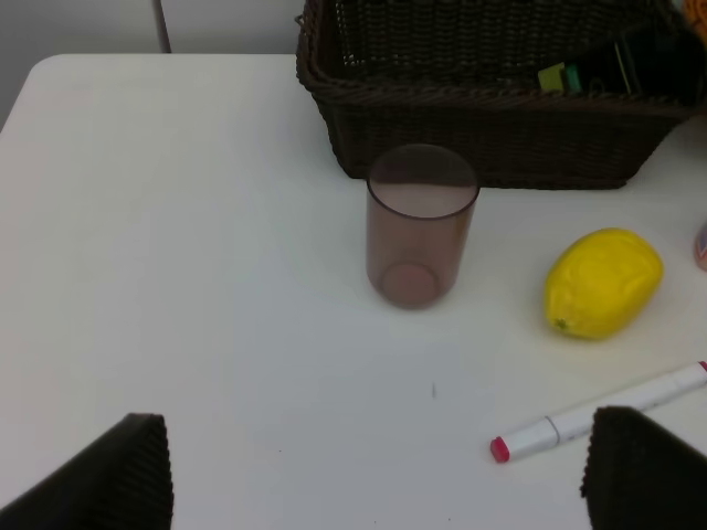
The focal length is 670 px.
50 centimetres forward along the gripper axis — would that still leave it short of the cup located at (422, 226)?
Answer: No.
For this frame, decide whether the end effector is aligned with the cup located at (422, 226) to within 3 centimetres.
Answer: No.
